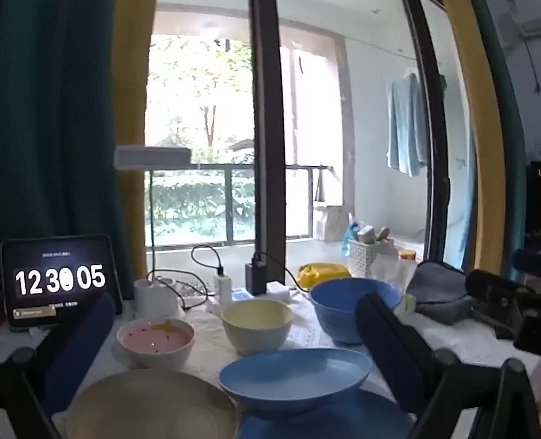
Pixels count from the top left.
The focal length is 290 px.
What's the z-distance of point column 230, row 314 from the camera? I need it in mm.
about 477mm

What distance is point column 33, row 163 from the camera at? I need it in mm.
about 435mm

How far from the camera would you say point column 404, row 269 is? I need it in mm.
about 562mm

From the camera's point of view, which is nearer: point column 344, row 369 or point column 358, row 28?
point column 344, row 369

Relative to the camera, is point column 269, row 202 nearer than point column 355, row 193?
yes

